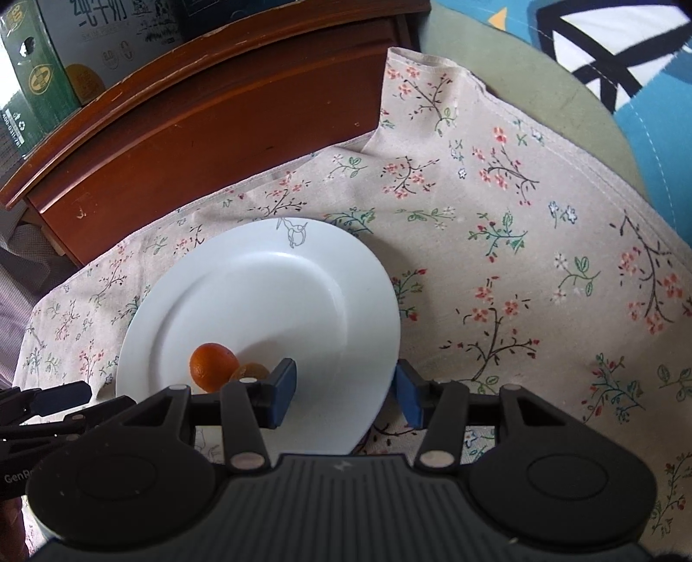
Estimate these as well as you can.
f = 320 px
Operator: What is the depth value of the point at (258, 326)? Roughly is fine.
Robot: 20 cm.
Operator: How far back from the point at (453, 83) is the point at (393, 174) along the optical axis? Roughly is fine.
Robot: 7 cm.
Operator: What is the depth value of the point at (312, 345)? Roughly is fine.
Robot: 18 cm.
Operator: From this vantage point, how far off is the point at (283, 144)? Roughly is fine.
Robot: 29 cm.
